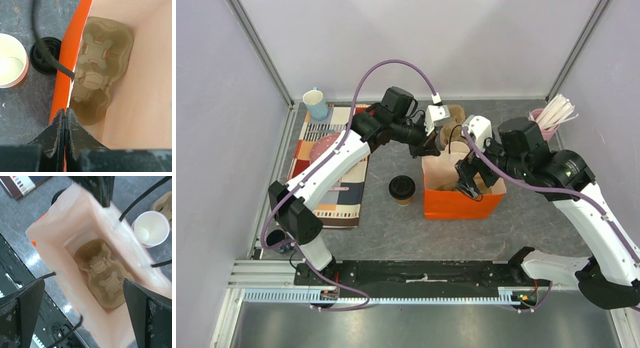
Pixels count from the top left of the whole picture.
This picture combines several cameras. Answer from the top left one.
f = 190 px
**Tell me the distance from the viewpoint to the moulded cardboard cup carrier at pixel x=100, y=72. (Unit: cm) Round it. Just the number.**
33

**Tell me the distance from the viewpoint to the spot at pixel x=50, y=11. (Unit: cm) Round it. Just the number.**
45

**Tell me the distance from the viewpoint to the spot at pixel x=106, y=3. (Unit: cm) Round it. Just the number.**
25

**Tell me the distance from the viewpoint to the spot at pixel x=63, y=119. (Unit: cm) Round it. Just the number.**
12

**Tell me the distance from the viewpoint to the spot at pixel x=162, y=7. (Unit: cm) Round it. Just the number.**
25

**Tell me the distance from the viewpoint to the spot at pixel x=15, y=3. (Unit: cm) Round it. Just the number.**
43

